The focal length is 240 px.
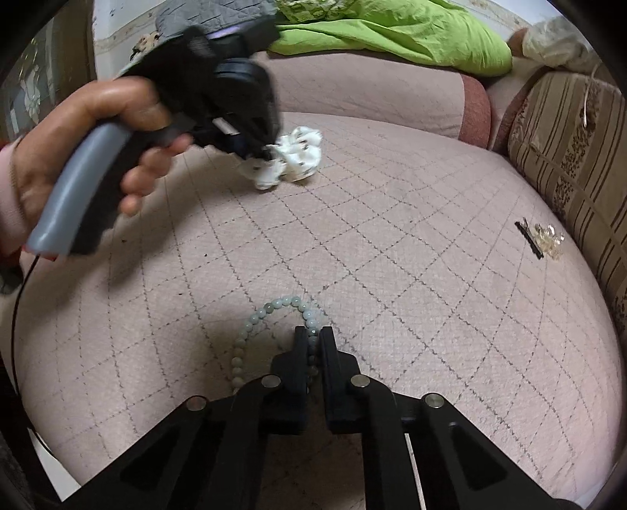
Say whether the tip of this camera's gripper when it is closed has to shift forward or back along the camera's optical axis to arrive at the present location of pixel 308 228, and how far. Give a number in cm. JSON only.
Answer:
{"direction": "forward", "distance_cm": 5.8}

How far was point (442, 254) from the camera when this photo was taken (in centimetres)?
16.9

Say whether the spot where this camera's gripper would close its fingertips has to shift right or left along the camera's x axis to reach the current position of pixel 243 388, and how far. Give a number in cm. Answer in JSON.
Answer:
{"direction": "left", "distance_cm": 2.3}

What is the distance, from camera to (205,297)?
140mm

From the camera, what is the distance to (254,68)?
0.097 m

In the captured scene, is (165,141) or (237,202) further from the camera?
(237,202)

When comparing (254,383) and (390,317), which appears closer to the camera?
(254,383)

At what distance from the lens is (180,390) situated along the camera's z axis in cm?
10.0

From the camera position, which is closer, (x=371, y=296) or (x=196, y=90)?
(x=196, y=90)

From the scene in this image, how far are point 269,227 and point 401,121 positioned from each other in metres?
0.492

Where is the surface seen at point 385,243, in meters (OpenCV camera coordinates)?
(0.059, -0.021, 0.178)

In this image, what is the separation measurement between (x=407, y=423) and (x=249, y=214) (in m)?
0.188

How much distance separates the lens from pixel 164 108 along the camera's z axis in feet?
0.293

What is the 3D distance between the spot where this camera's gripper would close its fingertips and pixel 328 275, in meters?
0.044

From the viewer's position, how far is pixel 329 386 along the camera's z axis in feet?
0.255

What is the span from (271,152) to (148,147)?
12.9 cm

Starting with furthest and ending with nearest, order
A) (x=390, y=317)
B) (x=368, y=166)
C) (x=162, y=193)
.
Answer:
(x=368, y=166) > (x=162, y=193) > (x=390, y=317)

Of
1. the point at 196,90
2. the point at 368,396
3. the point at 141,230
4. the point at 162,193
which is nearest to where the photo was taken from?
the point at 368,396

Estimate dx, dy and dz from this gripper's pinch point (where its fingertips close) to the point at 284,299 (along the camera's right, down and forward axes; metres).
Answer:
(-0.016, -0.019, 0.012)

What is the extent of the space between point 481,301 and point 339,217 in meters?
0.132

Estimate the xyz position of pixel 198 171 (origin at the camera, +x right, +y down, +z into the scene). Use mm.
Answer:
(-138, -123, 259)

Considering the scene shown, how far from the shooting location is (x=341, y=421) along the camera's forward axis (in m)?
0.064

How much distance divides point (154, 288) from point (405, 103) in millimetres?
596

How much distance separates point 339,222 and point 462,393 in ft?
0.505

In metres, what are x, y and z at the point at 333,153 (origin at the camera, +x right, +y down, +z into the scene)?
(0.032, -0.152, 0.288)

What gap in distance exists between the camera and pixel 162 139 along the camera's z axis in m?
0.100

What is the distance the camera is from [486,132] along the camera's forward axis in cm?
41.5
